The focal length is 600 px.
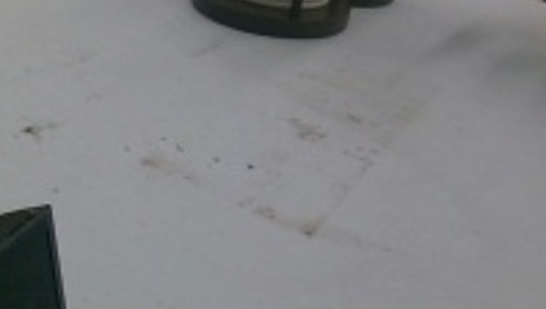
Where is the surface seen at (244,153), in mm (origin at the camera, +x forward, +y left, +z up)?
(254, 12, 0)

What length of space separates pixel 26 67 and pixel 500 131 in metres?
0.239

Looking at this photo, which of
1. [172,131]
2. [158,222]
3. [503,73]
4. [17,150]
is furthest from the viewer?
[503,73]

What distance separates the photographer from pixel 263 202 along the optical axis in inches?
8.83

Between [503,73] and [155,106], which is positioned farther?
[503,73]

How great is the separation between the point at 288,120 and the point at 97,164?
3.73 inches

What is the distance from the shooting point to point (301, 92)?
317mm

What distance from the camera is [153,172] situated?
0.761 feet

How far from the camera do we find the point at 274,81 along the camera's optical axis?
1.059 feet

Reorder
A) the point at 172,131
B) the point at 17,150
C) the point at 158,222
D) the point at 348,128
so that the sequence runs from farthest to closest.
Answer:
1. the point at 348,128
2. the point at 172,131
3. the point at 17,150
4. the point at 158,222

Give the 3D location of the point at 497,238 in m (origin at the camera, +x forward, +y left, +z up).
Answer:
(0.227, -0.087, -0.033)

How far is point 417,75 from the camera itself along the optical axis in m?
0.363

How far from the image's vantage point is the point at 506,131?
315 millimetres

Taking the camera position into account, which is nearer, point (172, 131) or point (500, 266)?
point (500, 266)

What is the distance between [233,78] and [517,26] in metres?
0.292

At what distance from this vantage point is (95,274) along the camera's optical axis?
0.179 meters

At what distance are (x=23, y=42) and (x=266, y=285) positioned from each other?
206mm

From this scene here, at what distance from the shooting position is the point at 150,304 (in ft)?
0.563

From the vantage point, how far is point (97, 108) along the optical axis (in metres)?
0.268

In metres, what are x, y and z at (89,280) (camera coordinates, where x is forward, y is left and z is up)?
(0.176, 0.054, -0.037)

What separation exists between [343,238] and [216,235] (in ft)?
0.148

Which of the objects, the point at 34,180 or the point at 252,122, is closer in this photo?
the point at 34,180
